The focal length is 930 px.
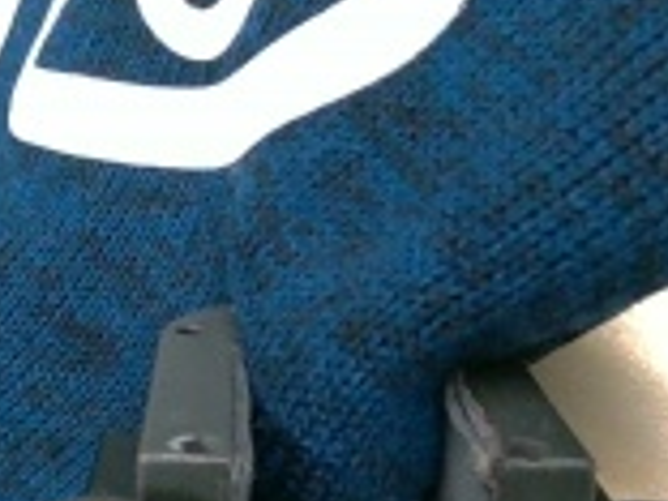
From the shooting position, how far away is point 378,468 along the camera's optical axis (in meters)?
0.080

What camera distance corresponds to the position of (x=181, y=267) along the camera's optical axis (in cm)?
10.0

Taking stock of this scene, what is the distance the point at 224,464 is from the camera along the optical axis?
0.067m

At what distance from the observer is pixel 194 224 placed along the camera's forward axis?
0.323 feet

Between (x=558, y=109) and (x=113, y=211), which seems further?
(x=113, y=211)

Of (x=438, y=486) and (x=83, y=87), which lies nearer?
(x=438, y=486)

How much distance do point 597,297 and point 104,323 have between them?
0.055 m

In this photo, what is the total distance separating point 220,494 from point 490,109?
0.038 m

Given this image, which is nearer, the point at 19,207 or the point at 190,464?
the point at 190,464

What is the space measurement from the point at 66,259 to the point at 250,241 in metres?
0.033

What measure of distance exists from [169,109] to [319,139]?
24mm

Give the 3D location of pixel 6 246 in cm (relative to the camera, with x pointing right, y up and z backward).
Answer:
(-4.3, 0.1, -11.9)

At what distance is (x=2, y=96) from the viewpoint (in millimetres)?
138

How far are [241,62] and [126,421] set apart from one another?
42 millimetres

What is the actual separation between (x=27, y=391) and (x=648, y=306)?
0.096 meters

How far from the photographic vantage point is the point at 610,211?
7.6cm

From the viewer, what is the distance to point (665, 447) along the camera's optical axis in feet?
0.463

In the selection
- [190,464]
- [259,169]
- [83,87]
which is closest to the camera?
[190,464]

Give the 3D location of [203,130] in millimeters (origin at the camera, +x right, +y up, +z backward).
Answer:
(-14, 13, -99)

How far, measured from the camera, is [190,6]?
0.103 metres

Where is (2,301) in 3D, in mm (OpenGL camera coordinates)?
(-43, -7, -116)

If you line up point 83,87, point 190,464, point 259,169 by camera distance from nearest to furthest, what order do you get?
point 190,464, point 259,169, point 83,87

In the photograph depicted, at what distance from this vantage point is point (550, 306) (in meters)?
0.081
